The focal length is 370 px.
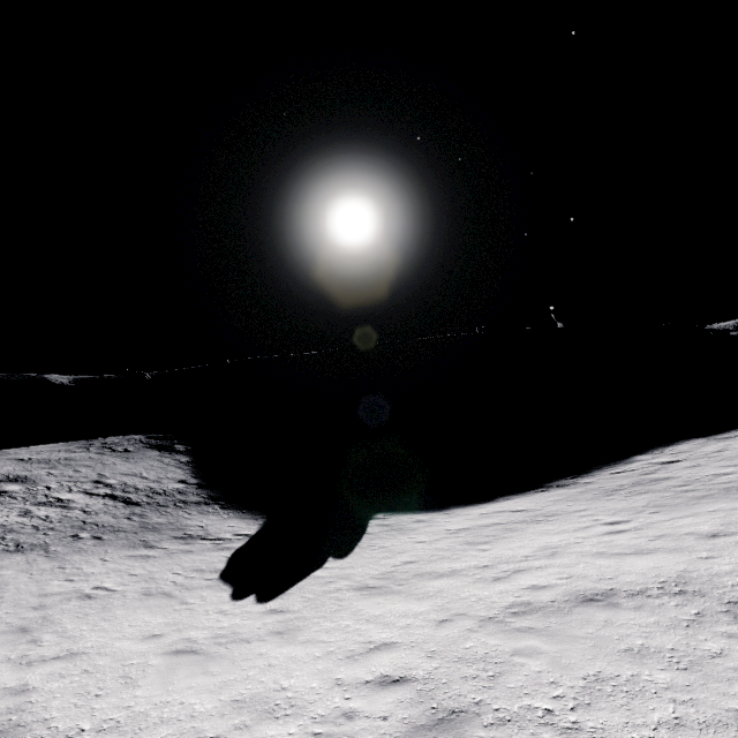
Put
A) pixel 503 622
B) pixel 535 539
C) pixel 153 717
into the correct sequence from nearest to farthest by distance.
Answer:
pixel 153 717
pixel 503 622
pixel 535 539

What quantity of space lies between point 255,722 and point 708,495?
46.8 feet

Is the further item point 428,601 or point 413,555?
point 413,555

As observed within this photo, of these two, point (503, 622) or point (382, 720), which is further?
point (503, 622)

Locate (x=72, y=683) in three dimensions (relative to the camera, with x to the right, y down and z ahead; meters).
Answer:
(-4.77, 5.04, 5.92)

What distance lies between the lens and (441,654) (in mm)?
5676

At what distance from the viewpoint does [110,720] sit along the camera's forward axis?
16.3 ft

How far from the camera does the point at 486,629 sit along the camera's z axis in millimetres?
6316

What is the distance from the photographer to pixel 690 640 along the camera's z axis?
200 inches

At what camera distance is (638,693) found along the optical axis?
166 inches

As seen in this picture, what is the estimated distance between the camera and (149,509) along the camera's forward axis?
741 inches

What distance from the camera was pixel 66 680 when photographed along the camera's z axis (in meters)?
5.99

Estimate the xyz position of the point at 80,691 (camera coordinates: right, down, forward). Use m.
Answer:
(-4.46, 4.97, 5.70)

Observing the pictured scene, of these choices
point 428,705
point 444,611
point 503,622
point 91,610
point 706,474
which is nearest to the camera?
point 428,705

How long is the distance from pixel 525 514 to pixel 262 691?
11525 millimetres

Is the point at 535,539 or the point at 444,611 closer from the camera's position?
the point at 444,611

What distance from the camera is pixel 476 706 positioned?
14.4ft

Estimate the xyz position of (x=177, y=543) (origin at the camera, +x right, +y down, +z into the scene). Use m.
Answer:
(-7.65, 6.96, 14.70)

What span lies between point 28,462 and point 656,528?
35.1 m

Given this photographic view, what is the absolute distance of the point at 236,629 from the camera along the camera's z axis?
7641mm

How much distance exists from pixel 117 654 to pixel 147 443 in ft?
101

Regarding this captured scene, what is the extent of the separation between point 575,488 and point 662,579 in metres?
10.1

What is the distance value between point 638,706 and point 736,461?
53.4ft
